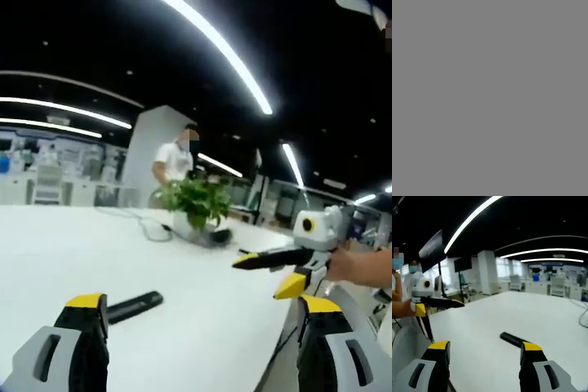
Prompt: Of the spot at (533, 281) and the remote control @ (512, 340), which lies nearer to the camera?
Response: remote control @ (512, 340)

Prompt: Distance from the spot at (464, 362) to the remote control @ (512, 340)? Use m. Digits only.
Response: 0.20

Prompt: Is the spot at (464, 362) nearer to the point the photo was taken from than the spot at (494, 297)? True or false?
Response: True

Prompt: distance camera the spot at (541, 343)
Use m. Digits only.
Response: 0.26

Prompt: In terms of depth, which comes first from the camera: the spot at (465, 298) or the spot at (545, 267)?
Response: spot at (465, 298)

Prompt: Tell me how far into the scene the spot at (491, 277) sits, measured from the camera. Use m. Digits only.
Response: 4.31

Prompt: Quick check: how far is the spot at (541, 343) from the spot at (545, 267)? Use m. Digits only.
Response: 4.97

